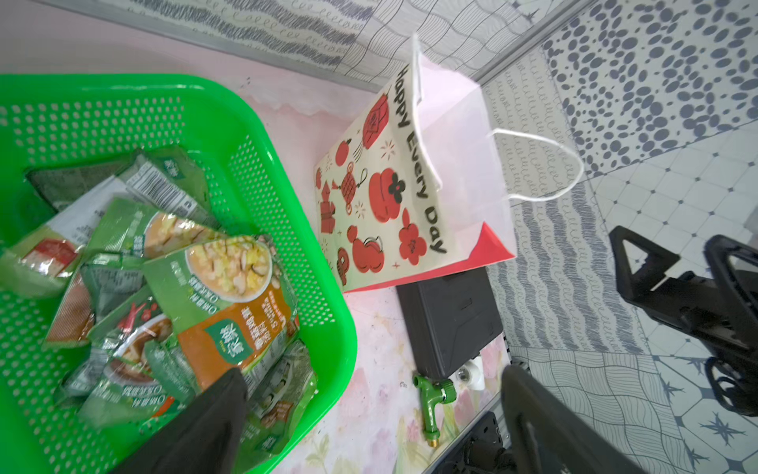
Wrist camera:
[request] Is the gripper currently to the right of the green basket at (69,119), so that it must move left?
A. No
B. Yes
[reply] B.
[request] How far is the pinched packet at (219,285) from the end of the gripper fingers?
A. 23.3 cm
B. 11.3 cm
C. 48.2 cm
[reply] A.
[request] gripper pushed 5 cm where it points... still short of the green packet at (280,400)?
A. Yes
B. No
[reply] A.
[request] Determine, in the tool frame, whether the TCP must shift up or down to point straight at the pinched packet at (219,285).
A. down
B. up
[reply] A.
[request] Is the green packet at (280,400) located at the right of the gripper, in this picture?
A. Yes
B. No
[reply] B.
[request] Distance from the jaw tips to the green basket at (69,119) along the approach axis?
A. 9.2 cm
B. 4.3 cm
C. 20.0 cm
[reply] C.
